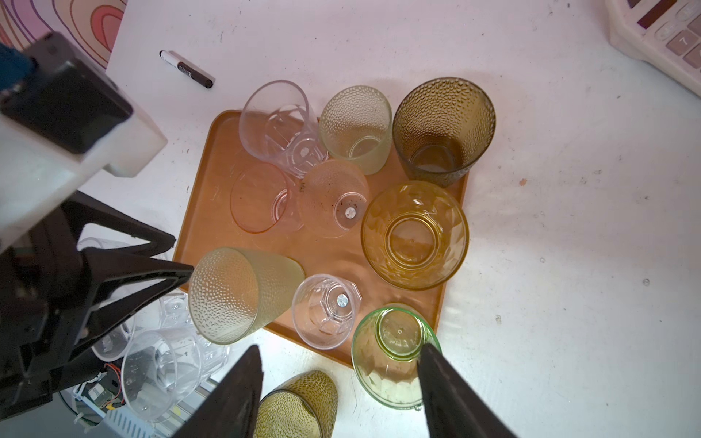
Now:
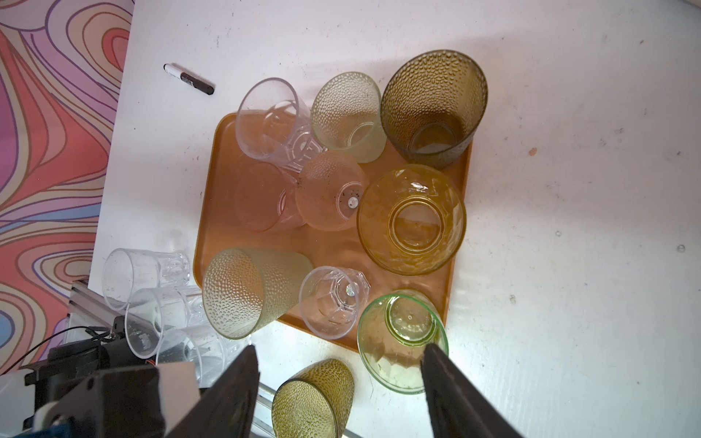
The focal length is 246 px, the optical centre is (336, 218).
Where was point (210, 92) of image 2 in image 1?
[209, 85]
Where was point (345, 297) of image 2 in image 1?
[336, 307]
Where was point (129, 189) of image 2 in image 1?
[105, 176]
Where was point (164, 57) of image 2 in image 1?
[161, 43]
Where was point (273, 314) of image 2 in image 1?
[265, 319]
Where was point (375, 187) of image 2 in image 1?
[380, 199]
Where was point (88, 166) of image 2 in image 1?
hidden
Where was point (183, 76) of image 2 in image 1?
[180, 65]
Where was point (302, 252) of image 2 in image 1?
[293, 258]
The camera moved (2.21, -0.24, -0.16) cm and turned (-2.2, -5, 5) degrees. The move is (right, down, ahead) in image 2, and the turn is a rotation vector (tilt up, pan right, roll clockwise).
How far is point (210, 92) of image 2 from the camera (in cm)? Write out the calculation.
Same point in image 1: (209, 85)
Lens distortion: small, but non-square pixels can throw off triangulation
Depth by eye ≈ 43.3 cm
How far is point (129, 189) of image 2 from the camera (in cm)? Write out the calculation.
Same point in image 1: (105, 176)
Lens distortion: small
With the camera's turn undone = (105, 176) rotated by (2.2, 5, -5) degrees = (138, 188)
Disparity in x = 138 - 129 = 9 px, too small to triangulate
Depth by eye ≈ 51.9 cm
